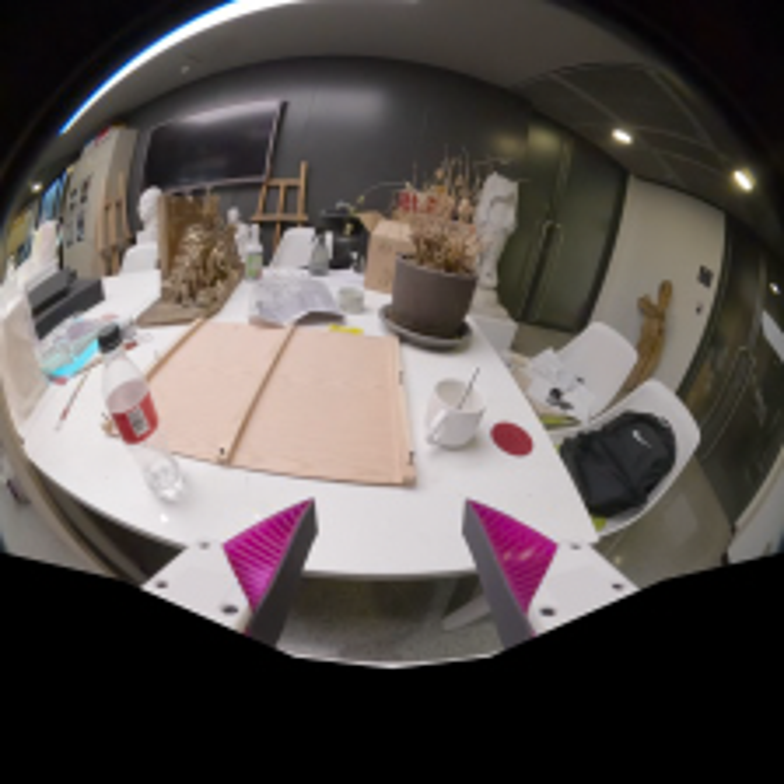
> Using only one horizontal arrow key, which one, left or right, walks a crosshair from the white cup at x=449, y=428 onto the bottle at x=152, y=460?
Left.
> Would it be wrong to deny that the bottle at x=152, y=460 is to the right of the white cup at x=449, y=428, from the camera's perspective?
No.
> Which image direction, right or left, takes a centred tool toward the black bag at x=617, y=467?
Right.
